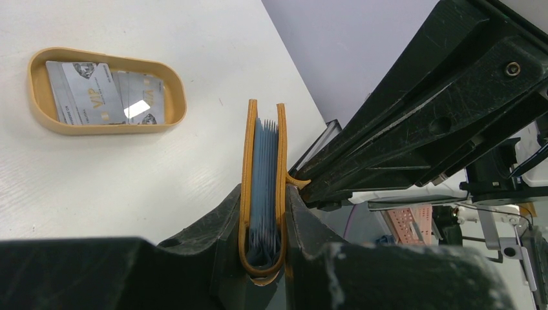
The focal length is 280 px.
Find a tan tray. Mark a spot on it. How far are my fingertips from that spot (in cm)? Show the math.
Where the fingertips would meet: at (268, 189), depth ≈ 14.9 cm
Tan tray: at (57, 54), depth ≈ 34.6 cm
Ahead = object depth - fingertip depth = 34.6 - 14.9 = 19.7 cm
Right of the fingertips ≈ -27.0 cm
Down from the fingertips ≈ -14.6 cm
Total distance = √(ahead² + right² + down²) = √(19.7² + (-27.0)² + (-14.6)²) = 36.5 cm
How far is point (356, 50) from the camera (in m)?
0.713
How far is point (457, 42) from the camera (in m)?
0.124
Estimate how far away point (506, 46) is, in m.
0.113
